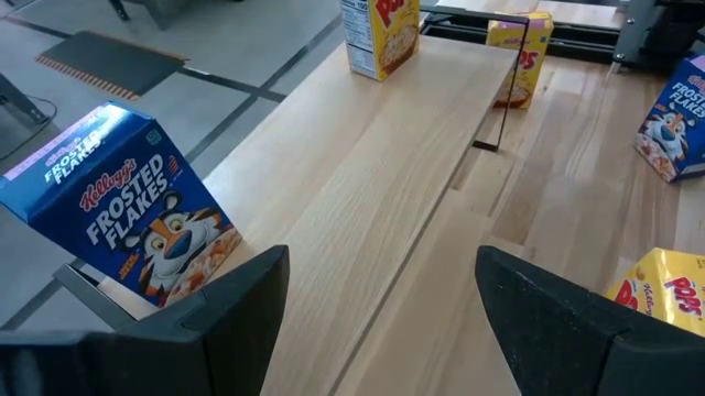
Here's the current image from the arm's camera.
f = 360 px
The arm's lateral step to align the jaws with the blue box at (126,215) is 13.1 centimetres to the left.
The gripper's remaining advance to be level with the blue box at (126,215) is 7.6 centimetres.
